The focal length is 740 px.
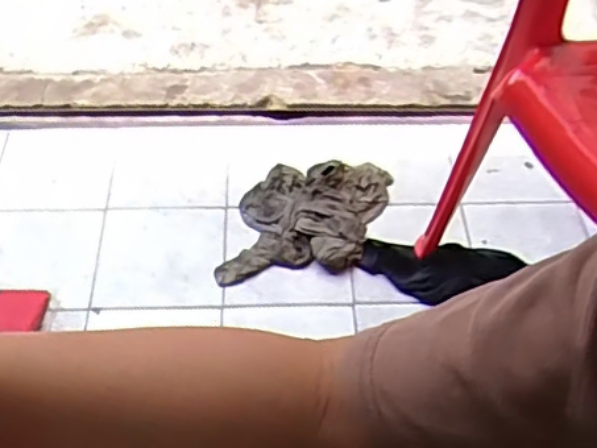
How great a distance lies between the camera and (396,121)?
1.462m

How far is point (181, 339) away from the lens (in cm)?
35.7

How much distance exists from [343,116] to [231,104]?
229 millimetres

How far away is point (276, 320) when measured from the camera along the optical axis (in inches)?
44.39

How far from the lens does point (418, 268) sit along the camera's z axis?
1148mm

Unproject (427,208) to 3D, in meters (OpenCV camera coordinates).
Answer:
(0.219, -0.026, 1.257)

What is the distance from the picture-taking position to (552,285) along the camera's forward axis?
30.4cm

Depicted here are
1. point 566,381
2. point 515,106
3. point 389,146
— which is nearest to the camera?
point 566,381

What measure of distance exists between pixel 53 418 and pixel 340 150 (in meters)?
1.203

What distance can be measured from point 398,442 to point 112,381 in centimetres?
12.9

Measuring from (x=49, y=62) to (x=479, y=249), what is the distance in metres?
1.035

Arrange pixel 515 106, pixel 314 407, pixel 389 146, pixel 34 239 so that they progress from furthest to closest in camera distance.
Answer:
1. pixel 389 146
2. pixel 34 239
3. pixel 515 106
4. pixel 314 407

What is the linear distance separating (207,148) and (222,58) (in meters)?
0.302

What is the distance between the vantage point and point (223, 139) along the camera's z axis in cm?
142.9

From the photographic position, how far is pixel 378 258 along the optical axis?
1157mm

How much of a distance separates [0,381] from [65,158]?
3.615 feet

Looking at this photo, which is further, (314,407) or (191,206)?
(191,206)

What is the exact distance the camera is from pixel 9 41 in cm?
167.3

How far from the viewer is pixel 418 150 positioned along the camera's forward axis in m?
1.474

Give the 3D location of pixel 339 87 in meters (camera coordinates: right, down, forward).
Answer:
(0.087, -0.289, 1.573)

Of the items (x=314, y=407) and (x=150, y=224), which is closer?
(x=314, y=407)

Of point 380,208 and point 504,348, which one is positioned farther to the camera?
point 380,208

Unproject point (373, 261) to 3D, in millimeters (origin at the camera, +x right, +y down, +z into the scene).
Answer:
(117, 59, 1157)
